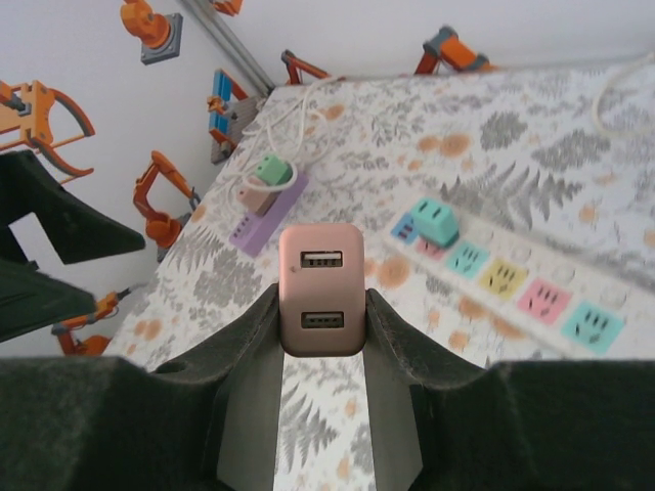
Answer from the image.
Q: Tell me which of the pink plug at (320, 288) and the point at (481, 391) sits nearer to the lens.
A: point at (481, 391)
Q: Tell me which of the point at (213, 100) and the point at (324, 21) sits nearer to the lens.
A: point at (324, 21)
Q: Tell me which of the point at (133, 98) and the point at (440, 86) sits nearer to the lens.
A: point at (440, 86)
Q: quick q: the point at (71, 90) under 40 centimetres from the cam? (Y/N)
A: N
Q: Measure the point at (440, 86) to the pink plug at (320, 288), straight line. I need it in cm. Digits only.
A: 58.2
